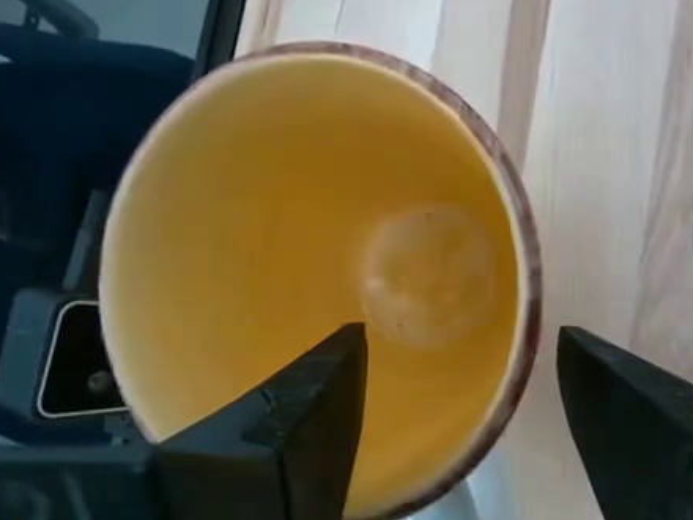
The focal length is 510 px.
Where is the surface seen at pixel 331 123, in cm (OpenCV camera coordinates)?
(-0.3, -3.0, 11.3)

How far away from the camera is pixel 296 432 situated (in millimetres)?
66

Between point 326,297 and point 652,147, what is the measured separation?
116 mm

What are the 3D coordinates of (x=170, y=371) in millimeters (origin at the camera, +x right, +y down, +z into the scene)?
(-37, 23, 114)

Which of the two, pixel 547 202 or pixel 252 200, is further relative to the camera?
pixel 547 202

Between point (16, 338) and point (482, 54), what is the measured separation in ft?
0.655

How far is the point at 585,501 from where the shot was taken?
5.82 inches

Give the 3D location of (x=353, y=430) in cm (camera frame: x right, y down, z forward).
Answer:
(0.2, 3.1, 9.4)

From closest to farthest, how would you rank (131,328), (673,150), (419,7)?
1. (131,328)
2. (673,150)
3. (419,7)

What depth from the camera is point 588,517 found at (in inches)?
5.76

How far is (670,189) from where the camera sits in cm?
15.1

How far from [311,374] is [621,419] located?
4.9 centimetres

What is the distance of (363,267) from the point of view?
0.496 feet

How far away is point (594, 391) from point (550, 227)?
0.095 m

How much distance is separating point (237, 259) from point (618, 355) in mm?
88

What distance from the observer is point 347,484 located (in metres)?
0.092

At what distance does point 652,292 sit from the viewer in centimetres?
14.9

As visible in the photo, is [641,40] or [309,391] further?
[641,40]

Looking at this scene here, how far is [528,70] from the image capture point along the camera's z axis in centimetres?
17.8

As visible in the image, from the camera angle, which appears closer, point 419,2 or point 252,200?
point 252,200

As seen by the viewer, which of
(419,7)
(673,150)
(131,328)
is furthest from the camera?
(419,7)

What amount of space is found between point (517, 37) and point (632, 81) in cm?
4.5

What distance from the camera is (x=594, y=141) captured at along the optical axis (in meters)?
0.164
